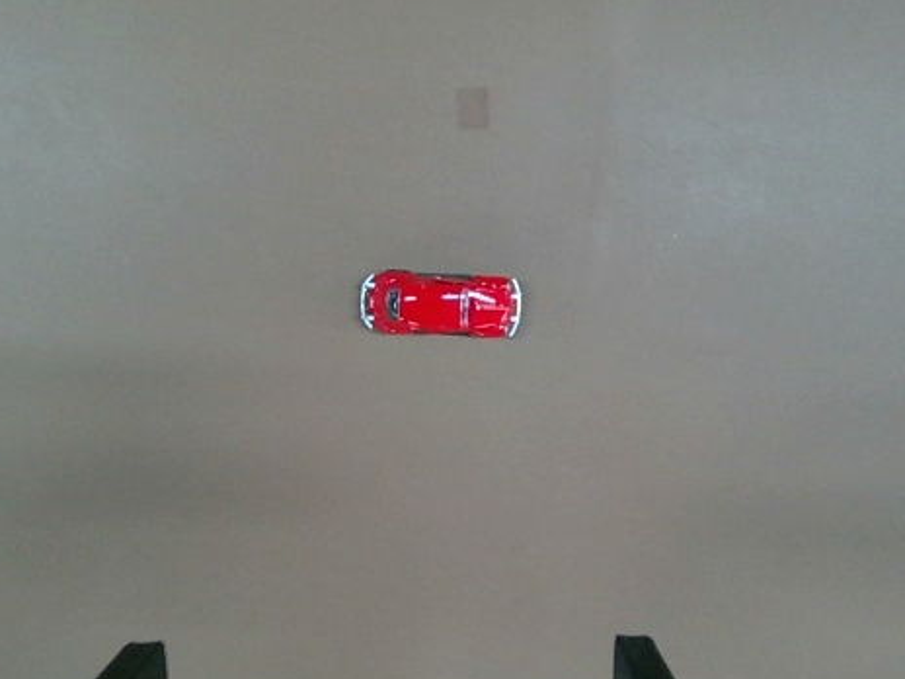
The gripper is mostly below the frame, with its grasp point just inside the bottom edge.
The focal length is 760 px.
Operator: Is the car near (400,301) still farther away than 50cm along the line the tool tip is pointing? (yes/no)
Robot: No.
